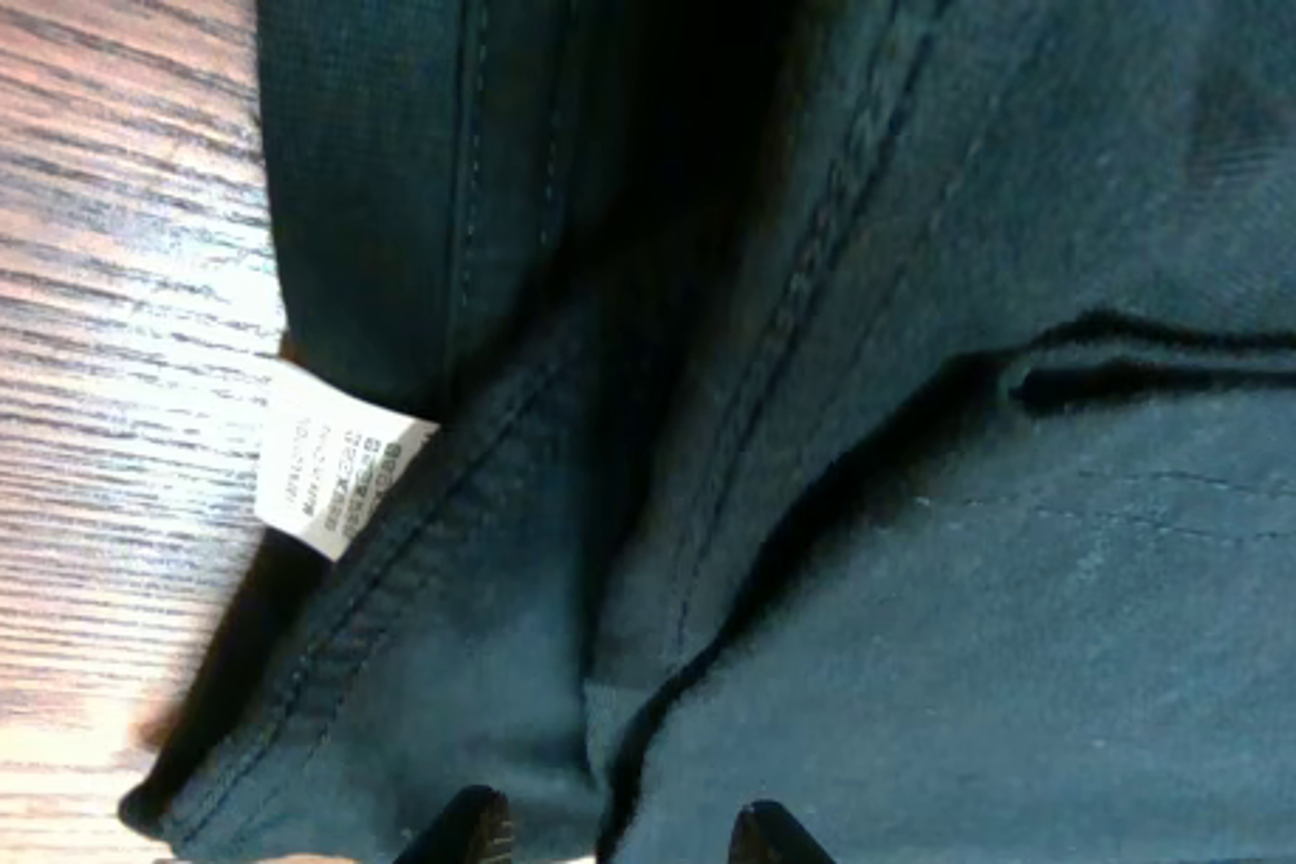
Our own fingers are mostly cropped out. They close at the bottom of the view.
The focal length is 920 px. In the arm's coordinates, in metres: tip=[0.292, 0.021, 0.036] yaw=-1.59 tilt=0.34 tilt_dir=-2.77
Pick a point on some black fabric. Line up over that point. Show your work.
Black fabric: at (947, 326)
Going straight down, the gripper lands at: (584, 586)
Error right in the image ≈ 0.039 m
Error up in the image ≈ 0.037 m
Image right, in the arm's axes = (cos(yaw), sin(yaw)) = (cos(-1.59), sin(-1.59)) = (-0.019, -1.000)
Image up, in the arm's axes = (-sin(yaw), cos(yaw)) = (1.000, -0.019)
Move = error right × image right + error up × image up = 0.039 × (-0.019, -1.000) + 0.037 × (1.000, -0.019) = (0.036, -0.040) m
New position = tip + move = (0.292, 0.021) + (0.036, -0.040) = (0.328, -0.019) m
Distance to move = √(0.036² + (-0.040)²) = 0.054 m
Lined up before the move (within 0.02 m)? 0.054 ≥ 0.02, so no
